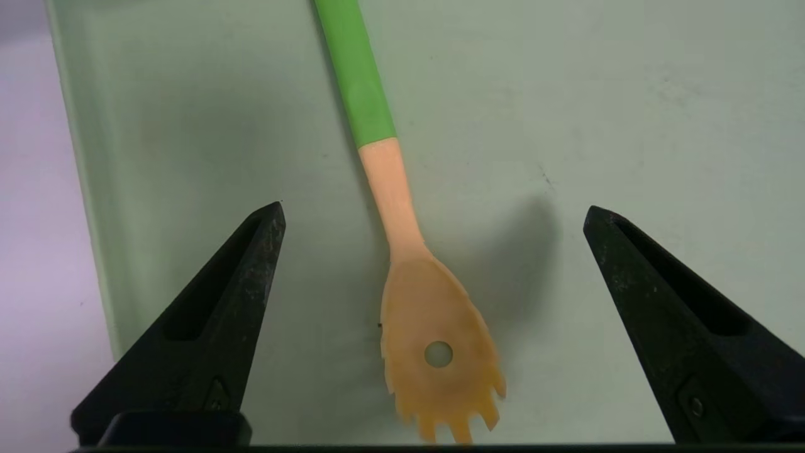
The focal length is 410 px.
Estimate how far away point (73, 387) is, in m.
0.15
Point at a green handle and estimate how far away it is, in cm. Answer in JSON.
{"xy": [350, 55], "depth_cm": 13.6}
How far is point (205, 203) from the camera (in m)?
0.15
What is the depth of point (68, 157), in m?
0.15
